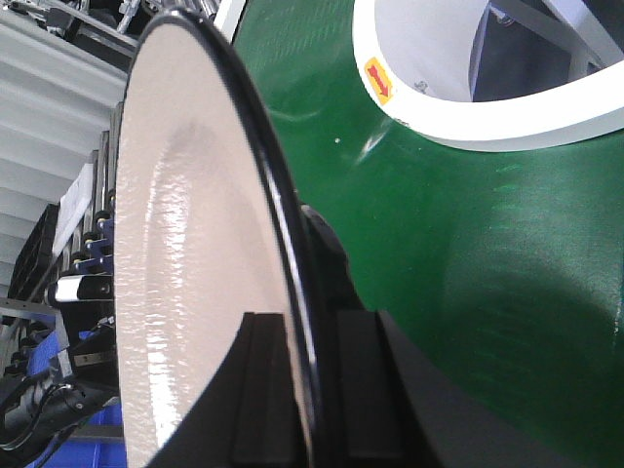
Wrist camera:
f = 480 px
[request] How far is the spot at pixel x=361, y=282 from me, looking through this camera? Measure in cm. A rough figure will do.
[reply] About 57 cm.
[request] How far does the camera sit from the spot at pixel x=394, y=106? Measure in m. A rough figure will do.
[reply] About 0.56 m.
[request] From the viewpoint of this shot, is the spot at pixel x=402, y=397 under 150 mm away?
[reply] Yes.
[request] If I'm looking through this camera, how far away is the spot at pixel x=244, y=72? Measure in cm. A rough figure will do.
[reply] About 12 cm.
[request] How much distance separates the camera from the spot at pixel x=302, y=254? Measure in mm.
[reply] About 105 mm.
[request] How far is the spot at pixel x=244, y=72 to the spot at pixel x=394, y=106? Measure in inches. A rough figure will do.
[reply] About 18 in.
